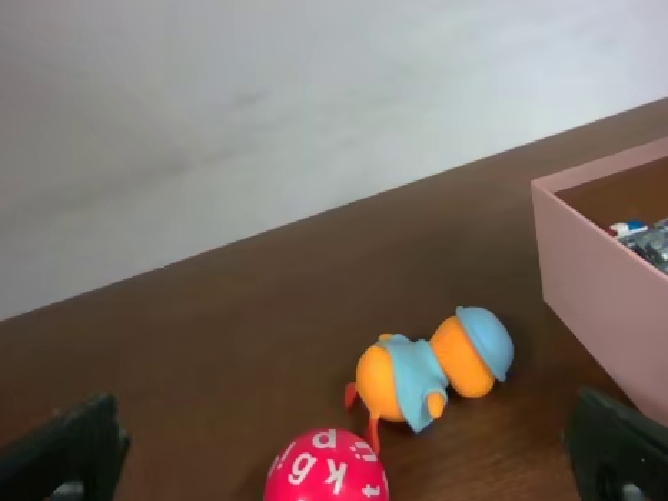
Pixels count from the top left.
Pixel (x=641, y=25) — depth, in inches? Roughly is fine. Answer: About 22 inches.
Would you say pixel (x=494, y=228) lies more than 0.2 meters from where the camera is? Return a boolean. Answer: True
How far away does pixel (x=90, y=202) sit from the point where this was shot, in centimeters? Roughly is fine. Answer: It's roughly 60 centimeters from the lens.
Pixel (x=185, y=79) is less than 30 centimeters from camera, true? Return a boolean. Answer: False
